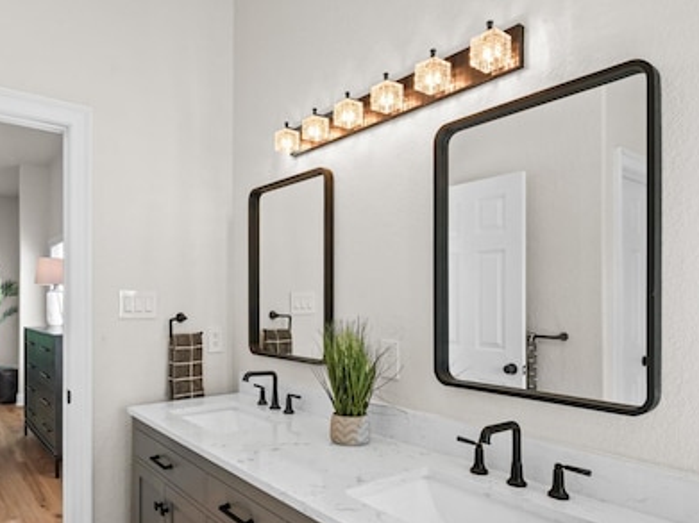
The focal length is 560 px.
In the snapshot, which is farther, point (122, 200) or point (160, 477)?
point (122, 200)

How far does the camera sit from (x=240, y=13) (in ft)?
8.92

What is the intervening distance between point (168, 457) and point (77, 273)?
0.84 meters

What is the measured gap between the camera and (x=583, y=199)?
1.44 meters

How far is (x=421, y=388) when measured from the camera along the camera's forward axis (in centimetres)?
177

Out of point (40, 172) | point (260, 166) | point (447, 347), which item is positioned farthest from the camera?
point (40, 172)

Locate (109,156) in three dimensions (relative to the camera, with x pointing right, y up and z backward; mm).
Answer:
(-1006, 440, -2300)

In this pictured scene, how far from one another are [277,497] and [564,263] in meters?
0.91

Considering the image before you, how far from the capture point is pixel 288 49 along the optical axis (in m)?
2.40

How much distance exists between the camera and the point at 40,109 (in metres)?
2.12

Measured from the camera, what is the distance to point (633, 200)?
4.40ft

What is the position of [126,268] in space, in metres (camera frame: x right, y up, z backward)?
(-0.95, -0.03, -2.32)

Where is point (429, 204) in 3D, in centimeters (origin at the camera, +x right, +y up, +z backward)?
(24, 17, -178)

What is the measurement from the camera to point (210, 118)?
264 cm

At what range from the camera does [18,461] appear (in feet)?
13.2

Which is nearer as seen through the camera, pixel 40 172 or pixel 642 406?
pixel 642 406

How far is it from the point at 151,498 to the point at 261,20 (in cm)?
208

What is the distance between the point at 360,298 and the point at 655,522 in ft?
3.56

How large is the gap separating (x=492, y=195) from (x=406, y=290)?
0.41 meters

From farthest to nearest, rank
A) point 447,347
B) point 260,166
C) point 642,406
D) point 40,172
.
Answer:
point 40,172 → point 260,166 → point 447,347 → point 642,406

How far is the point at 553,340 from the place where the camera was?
1.48 m

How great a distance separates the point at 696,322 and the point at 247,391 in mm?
1801
